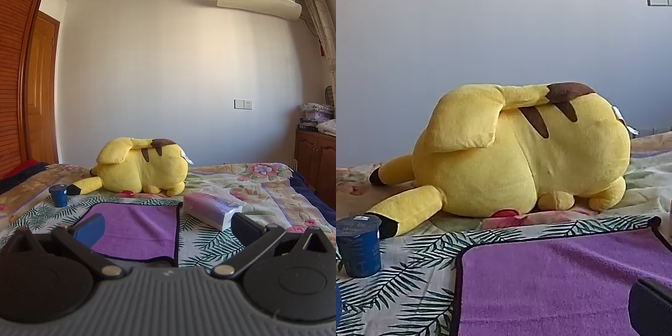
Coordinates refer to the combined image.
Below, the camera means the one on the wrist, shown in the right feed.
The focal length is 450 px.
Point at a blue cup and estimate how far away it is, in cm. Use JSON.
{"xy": [358, 245], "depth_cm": 53.1}
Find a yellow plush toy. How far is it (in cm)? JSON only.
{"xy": [521, 152], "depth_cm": 73.9}
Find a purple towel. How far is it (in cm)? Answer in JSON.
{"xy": [568, 291], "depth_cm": 48.0}
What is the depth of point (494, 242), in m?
0.619
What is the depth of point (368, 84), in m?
1.706
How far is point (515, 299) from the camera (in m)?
0.474
